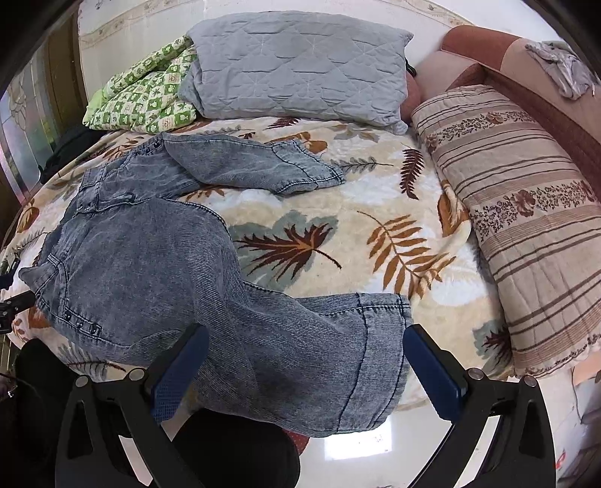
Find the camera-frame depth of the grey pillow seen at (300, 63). 17.4 inches
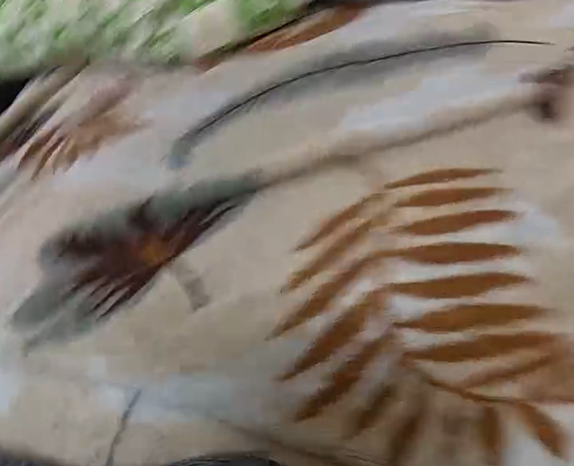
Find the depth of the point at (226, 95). 13.0 inches
